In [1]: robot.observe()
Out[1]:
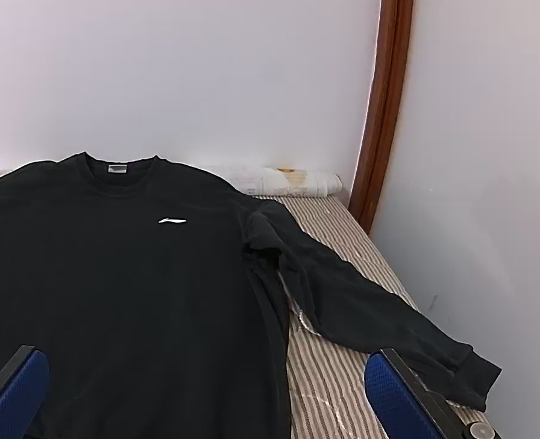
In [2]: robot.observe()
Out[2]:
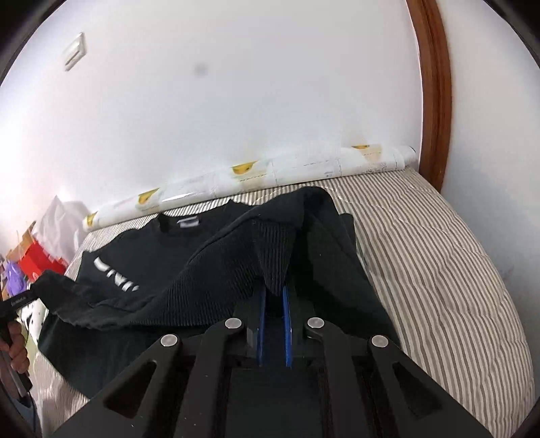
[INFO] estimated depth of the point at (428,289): 7 inches
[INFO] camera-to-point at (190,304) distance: 5 inches
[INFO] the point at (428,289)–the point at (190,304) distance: 9 inches
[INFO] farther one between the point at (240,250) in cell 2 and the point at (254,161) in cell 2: The point at (254,161) in cell 2
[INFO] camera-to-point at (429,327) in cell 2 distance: 6 inches
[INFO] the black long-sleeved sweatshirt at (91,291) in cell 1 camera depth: 17 inches
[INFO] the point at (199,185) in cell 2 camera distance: 16 inches
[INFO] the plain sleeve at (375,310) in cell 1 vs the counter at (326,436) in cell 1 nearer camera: The counter
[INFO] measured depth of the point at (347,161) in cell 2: 14 inches
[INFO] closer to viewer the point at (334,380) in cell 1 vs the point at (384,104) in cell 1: The point at (334,380) in cell 1
